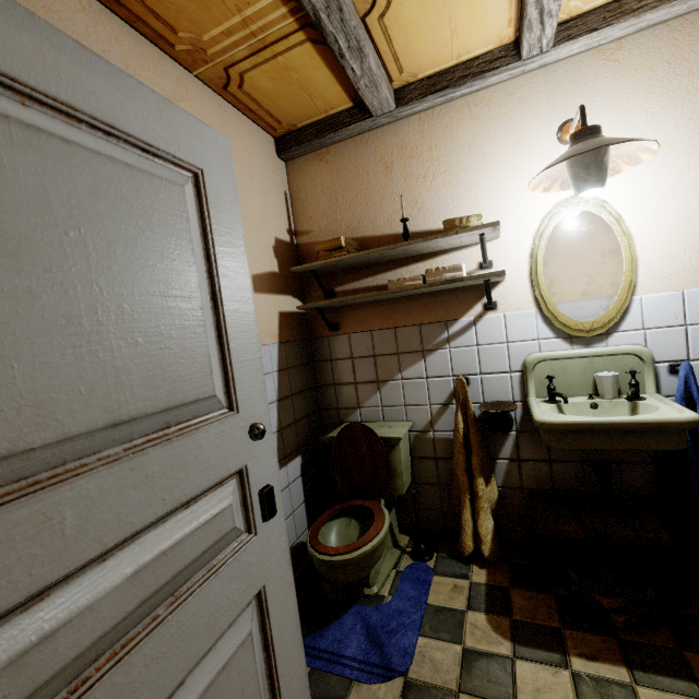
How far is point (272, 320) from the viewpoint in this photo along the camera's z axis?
2283 millimetres

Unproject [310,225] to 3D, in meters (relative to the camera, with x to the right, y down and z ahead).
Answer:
(-0.29, -0.92, 2.59)

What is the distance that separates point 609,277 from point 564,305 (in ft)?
0.83

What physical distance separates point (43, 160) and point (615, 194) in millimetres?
2394

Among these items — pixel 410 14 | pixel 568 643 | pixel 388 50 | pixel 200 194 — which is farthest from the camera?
pixel 388 50

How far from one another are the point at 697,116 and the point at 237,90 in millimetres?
2394

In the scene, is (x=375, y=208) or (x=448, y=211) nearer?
(x=448, y=211)

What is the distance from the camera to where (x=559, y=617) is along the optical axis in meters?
1.67

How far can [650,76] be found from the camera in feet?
5.83

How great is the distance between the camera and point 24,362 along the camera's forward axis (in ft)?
1.87

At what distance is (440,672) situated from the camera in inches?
58.3

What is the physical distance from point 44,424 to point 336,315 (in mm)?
2077

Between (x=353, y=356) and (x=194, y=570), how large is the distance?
72.2 inches

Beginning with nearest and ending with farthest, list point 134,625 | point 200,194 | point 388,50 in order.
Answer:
point 134,625 < point 200,194 < point 388,50

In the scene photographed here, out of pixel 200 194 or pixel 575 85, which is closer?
pixel 200 194

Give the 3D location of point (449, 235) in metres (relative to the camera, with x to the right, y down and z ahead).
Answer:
(0.54, -0.62, 1.89)

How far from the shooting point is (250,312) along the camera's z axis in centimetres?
110

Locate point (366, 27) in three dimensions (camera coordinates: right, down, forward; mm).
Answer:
(82, -1559, 1694)

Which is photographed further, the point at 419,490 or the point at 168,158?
the point at 419,490

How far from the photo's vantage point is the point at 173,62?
1.73 meters

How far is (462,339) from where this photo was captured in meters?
2.26

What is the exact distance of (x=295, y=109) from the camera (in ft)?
7.32

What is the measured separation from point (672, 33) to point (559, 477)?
7.87ft
